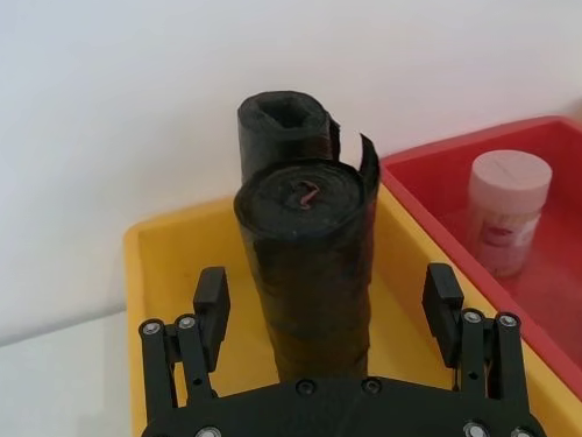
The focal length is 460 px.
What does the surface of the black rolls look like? It looks slightly wrinkled, like thin plastic wound in layers.
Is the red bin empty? No, it isn't.
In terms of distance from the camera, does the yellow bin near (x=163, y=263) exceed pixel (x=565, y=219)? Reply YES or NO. NO
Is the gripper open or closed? It is open.
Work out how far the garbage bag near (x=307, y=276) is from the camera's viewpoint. about 15 cm
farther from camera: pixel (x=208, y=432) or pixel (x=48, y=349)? pixel (x=48, y=349)
